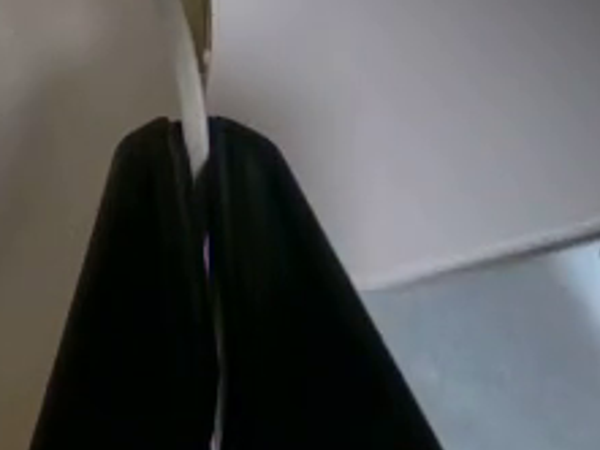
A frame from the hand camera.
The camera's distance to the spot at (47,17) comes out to 15.2 centimetres.
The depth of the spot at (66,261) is 15.7 centimetres.
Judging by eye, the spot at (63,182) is 15.7 centimetres from the camera.
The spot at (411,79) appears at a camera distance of 22.5 centimetres.
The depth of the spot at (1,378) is 15.7 centimetres.
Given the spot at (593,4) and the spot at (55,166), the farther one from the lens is the spot at (593,4).
